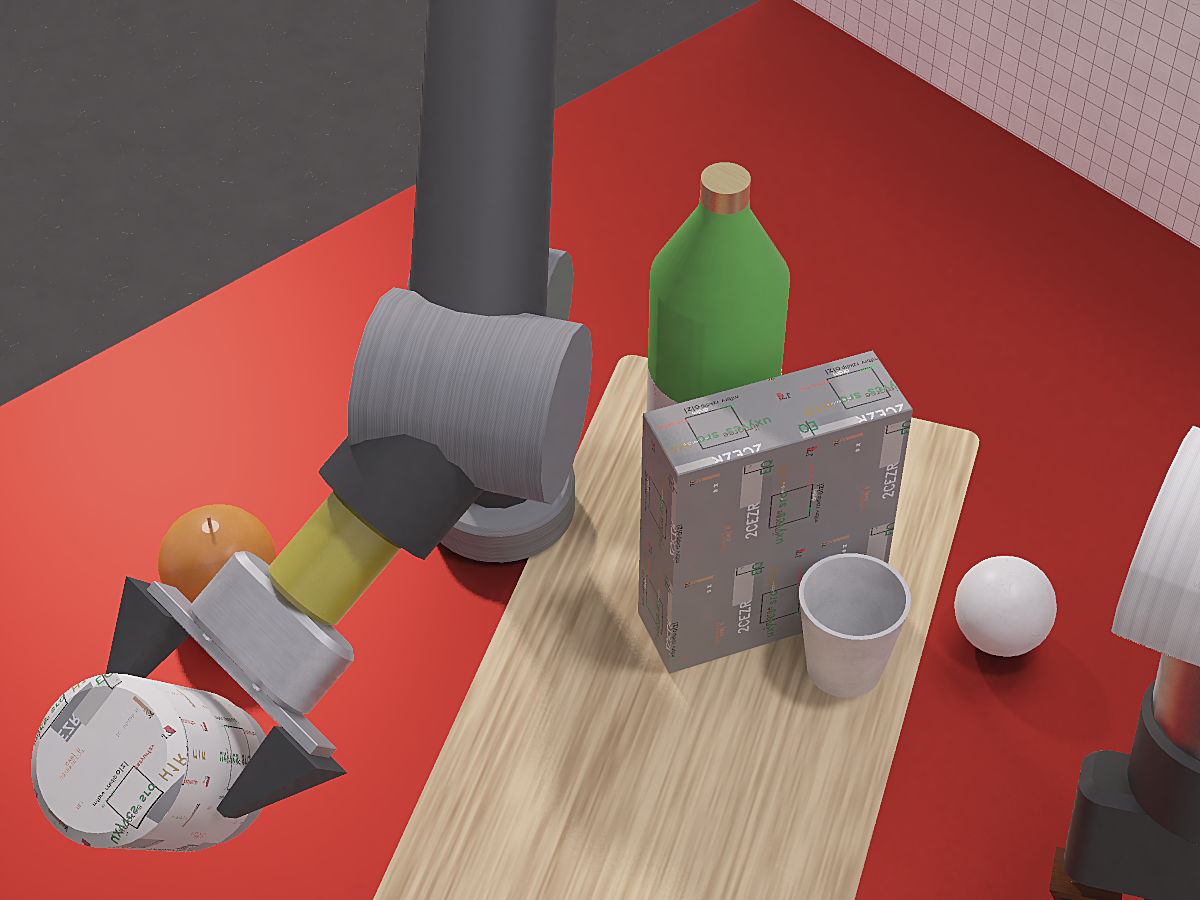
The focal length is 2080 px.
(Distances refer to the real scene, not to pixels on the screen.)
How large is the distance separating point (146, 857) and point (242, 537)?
0.219 m

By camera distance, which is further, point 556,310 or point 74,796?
point 556,310

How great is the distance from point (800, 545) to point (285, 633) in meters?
0.497

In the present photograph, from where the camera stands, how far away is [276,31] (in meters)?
3.168

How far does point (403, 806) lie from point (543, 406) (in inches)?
19.78

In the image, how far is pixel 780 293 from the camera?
50.77 inches

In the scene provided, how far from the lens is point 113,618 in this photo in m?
1.415

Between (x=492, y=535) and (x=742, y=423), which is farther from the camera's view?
(x=492, y=535)

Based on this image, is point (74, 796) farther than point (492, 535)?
No

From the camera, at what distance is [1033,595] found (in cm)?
135.2

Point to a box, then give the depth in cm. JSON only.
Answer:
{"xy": [763, 502], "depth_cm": 128.8}

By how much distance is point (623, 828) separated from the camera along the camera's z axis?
1298mm

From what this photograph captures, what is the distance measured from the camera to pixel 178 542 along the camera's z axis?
1.373 meters

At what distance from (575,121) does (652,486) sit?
0.585 m

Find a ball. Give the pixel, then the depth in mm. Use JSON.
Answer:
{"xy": [1005, 606], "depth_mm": 1348}

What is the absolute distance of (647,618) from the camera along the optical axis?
139.6 cm

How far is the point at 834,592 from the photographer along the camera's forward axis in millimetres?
1371

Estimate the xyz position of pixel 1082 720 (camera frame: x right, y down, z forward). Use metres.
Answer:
(0.316, 0.177, 1.358)

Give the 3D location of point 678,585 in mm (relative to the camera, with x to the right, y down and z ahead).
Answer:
(50, 86, 1316)
